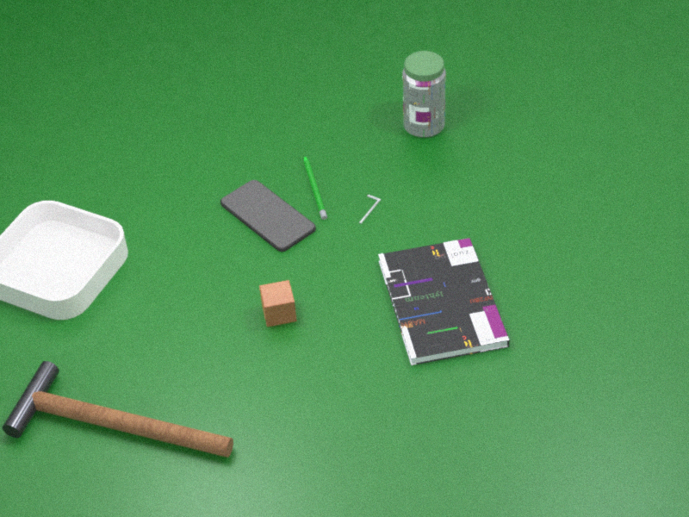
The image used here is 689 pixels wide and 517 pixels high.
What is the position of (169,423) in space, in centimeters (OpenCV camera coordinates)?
(-22.4, 21.1, 165.6)

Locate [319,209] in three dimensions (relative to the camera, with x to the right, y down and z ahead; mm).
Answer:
(-37, -73, 1940)

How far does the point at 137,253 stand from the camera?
1.903 metres

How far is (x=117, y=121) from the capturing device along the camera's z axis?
211.5 centimetres

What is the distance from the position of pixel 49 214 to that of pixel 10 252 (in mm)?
83

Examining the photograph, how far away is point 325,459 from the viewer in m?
1.635

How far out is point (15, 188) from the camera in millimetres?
2014

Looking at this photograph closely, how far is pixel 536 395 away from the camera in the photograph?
169.1 centimetres

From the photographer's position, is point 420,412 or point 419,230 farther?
point 419,230

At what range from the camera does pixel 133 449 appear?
166.0 cm

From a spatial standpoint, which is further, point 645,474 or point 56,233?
point 56,233

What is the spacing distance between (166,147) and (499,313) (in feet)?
2.060

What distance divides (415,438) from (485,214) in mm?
420

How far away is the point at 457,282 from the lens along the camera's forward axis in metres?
1.816

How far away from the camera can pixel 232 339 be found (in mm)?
1780

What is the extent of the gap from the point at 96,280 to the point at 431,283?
474mm

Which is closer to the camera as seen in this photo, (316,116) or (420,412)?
(420,412)
